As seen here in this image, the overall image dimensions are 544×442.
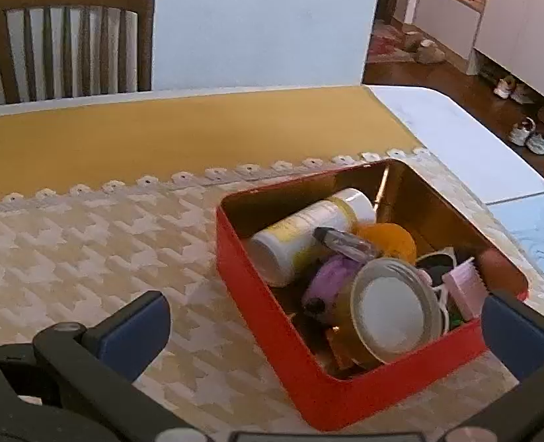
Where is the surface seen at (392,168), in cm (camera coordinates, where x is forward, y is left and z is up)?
(44.2, -11.0, 4.7)

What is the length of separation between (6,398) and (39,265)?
357 millimetres

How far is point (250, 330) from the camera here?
36.2 centimetres

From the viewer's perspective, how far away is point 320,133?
0.577 m

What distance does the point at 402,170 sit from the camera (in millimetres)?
438

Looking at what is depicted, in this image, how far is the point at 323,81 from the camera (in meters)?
1.480

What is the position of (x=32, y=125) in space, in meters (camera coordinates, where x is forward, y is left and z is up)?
(0.541, 0.292, 0.108)

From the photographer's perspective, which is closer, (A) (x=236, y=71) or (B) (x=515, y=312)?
(B) (x=515, y=312)

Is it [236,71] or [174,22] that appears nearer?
[174,22]

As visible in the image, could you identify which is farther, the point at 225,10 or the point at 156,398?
the point at 225,10

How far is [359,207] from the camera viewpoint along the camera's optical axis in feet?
1.320

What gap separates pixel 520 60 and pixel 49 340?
2.628m

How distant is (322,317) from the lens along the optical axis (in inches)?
13.42

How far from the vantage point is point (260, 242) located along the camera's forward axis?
1.201 feet

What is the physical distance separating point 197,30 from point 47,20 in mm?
404

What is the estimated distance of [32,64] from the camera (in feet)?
3.674

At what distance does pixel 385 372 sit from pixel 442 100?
52.5 cm
